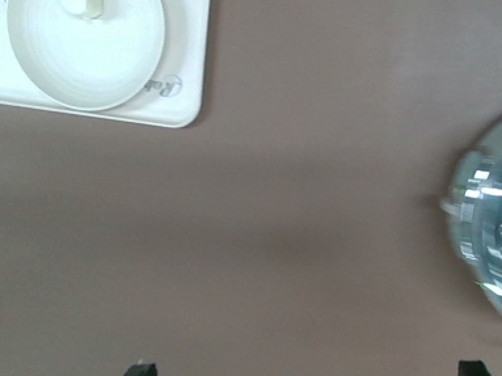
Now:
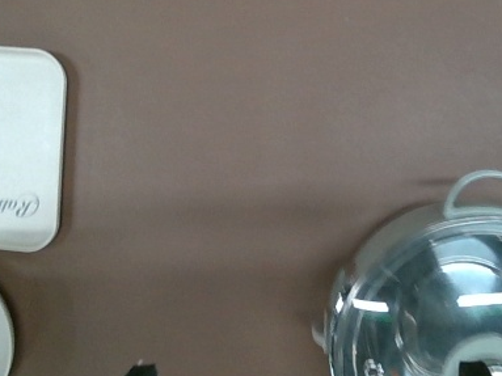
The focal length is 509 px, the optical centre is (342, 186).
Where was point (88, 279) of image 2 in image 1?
[224, 157]
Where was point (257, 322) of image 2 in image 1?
[377, 203]
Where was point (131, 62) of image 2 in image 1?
out of view
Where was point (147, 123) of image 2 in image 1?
[286, 14]
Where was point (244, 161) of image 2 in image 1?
[375, 53]
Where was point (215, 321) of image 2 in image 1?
[339, 200]
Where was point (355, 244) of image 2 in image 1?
[474, 135]
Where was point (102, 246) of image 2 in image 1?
[239, 127]
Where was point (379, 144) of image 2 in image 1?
out of view
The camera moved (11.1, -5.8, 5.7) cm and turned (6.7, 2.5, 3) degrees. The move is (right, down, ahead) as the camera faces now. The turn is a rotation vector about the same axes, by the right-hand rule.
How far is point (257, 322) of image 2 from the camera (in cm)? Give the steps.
Match in image 1: (377, 203)
Lens distortion: small
Corrected for the turn = (377, 203) rotated by (-6.7, -2.5, -3) degrees = (357, 262)
Shift in x = 357 - 257 = 100 px
Pixels from centre = 357 - 342 = 15 px
Depth = (focal length * move right - pixels from centre * move ahead) / shift = (509 * 11.1 - 15 * 5.7) / 100 = (5649.9 - 85.5) / 100 = 5564.4 / 100 = 55.6 cm
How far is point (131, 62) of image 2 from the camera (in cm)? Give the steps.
Match in image 1: out of view, so can't triangulate
Depth ≈ 54.6 cm
